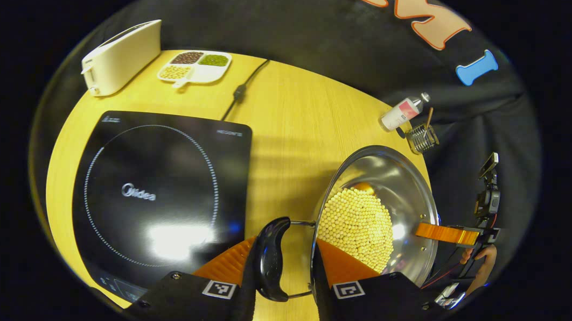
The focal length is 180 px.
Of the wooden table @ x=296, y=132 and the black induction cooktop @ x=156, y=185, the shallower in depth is the black induction cooktop.
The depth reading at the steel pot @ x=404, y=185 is 8 in.
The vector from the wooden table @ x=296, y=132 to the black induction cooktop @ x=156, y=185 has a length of 10 in.
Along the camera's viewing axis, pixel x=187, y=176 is 7 in out.
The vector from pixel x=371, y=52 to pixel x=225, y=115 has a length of 17 in.
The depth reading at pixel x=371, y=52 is 14 in.
